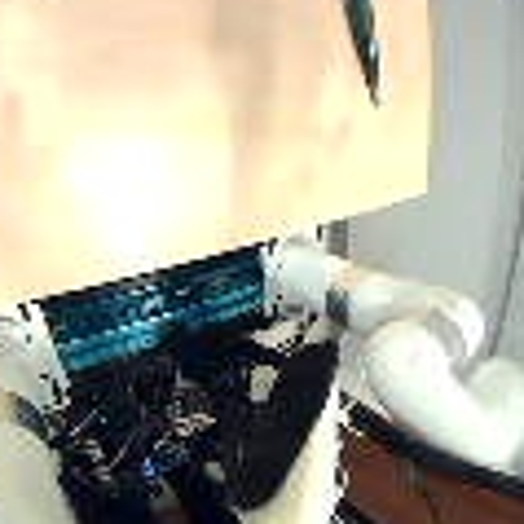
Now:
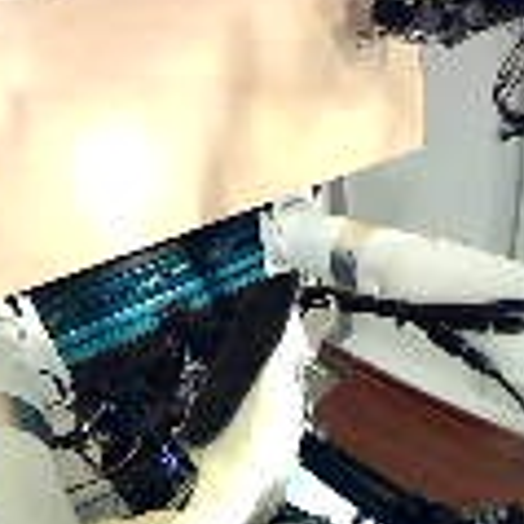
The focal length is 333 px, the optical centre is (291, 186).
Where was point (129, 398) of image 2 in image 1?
[119, 408]
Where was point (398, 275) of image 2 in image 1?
[393, 320]
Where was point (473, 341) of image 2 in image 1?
moved
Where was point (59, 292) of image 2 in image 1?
[68, 303]
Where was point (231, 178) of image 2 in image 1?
[244, 211]
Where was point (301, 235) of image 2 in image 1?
[300, 271]
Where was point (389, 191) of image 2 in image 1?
[388, 228]
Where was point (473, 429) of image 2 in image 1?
[445, 468]
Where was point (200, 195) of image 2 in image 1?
[215, 225]
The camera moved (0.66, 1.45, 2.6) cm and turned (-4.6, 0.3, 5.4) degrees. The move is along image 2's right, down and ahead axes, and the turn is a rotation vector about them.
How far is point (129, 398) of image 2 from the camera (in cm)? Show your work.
In image 1: (119, 408)
Lens distortion: too large to triangulate
Depth by eye: about 40.7 cm
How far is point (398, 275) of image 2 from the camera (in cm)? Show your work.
In image 1: (393, 320)
Lens distortion: too large to triangulate
Depth by eye: about 36.8 cm
